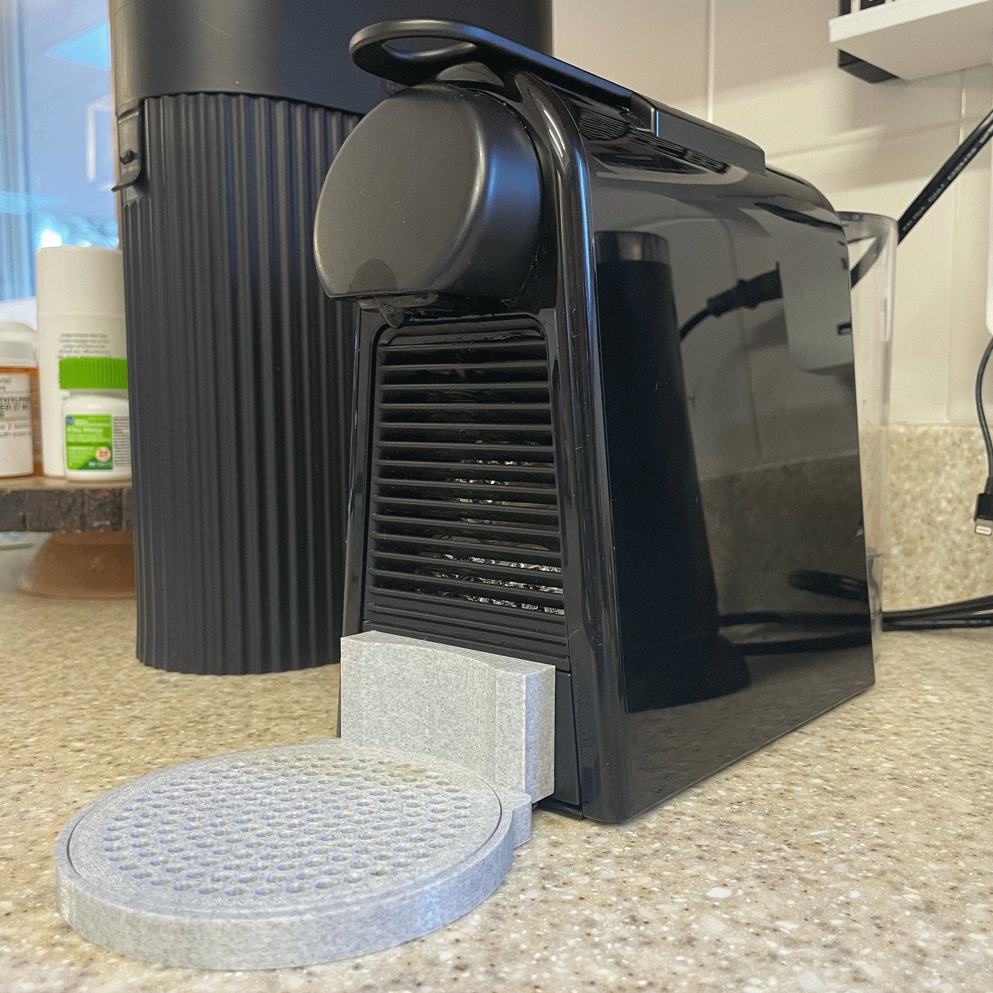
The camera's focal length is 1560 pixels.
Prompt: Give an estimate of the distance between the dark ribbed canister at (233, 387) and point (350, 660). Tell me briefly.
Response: 5 inches or so.

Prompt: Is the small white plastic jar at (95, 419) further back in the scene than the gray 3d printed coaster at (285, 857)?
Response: Yes.

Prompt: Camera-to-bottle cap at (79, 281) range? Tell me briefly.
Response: Estimated at 27 inches.

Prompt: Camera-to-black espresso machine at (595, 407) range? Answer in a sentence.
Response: I'd estimate 17 inches.

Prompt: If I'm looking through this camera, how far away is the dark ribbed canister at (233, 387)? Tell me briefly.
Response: Close to 22 inches.

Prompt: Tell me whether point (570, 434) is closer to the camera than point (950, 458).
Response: Yes.

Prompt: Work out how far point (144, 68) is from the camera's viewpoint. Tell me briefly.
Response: Close to 22 inches.

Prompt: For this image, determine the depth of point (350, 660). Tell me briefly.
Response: About 18 inches.

